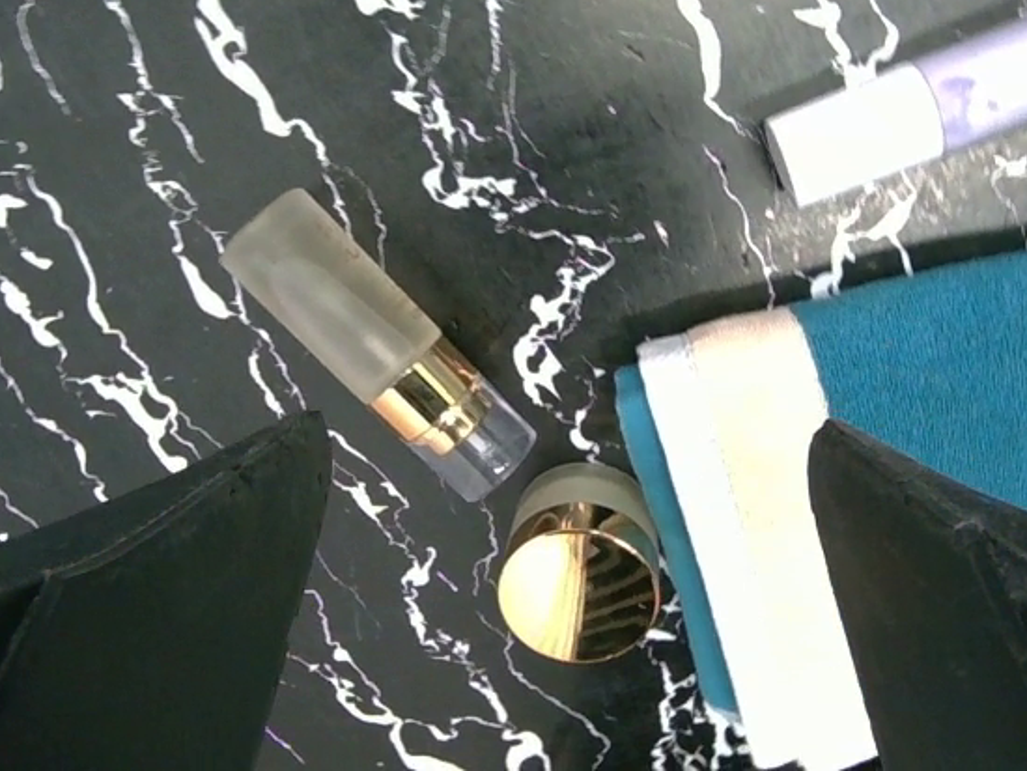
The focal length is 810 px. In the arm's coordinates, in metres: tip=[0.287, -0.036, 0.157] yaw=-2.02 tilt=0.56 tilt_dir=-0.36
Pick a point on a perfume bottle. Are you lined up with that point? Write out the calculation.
Perfume bottle: pixel (294, 258)
Where the gripper would land: (593, 254)
Offset right in the image ~ -0.095 m
Offset up in the image ~ 0.004 m
Image right, in the arm's axes = (cos(yaw), sin(yaw)) = (cos(-2.02), sin(-2.02)) = (-0.434, -0.901)
Image up, in the arm's axes = (-sin(yaw), cos(yaw)) = (0.901, -0.434)
Move = offset right * image right + offset up * image up = -0.095 * (-0.434, -0.901) + 0.004 * (0.901, -0.434) = (0.045, 0.084) m
Target = tip + move = (0.287, -0.036) + (0.045, 0.084) = (0.332, 0.048) m
Length of the move = sqrt(0.045**2 + 0.084**2) = 0.095 m
Lined up (within 0.02 m)? 0.095 >= 0.02, so no
